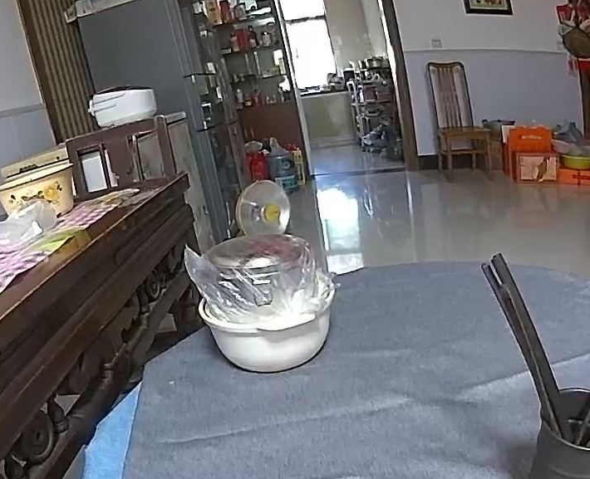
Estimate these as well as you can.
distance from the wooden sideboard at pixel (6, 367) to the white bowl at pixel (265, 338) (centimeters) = 30.9
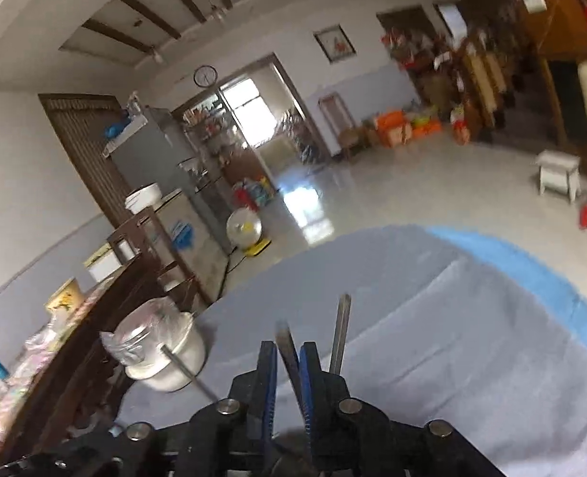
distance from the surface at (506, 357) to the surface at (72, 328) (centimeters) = 83.8
